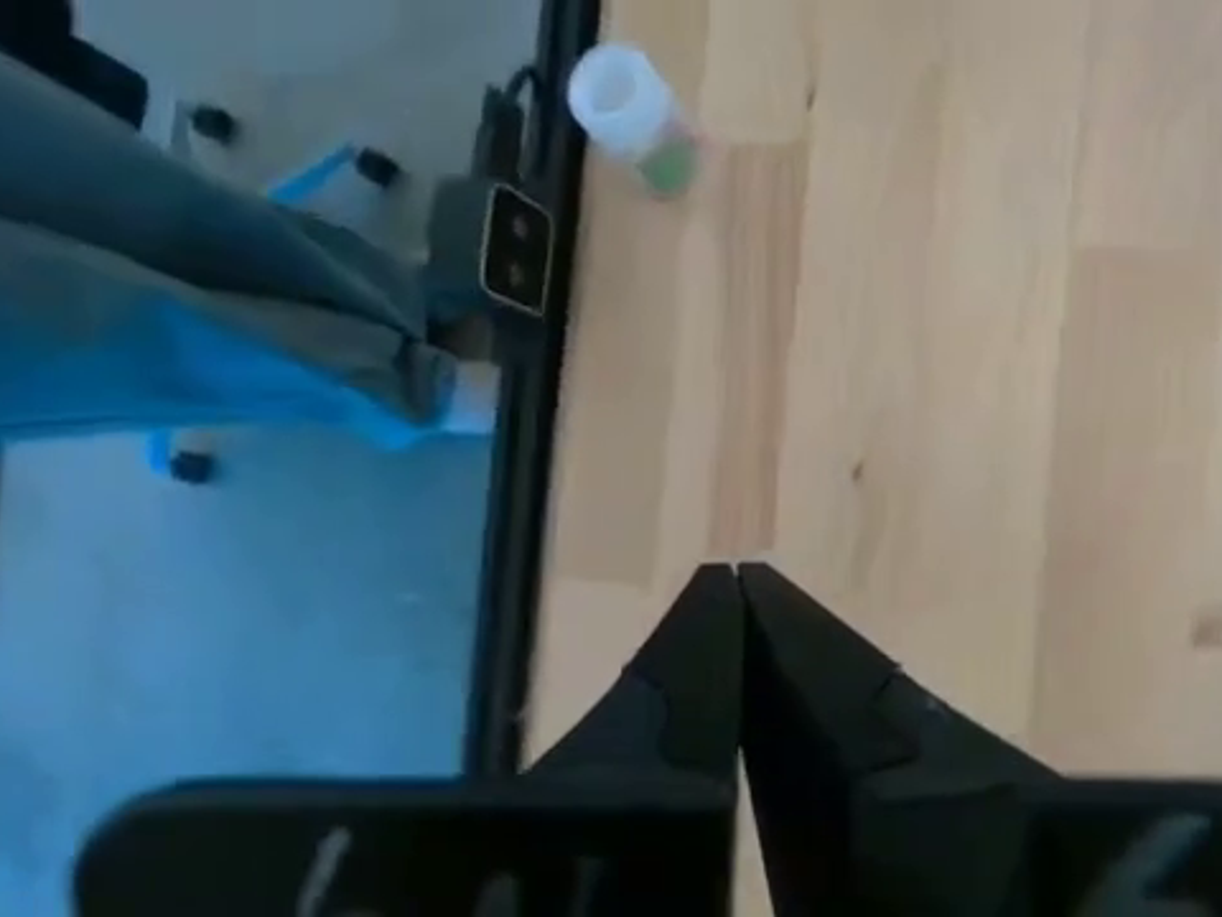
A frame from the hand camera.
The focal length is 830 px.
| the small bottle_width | 3 centimeters. |
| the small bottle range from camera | 29 centimeters. |
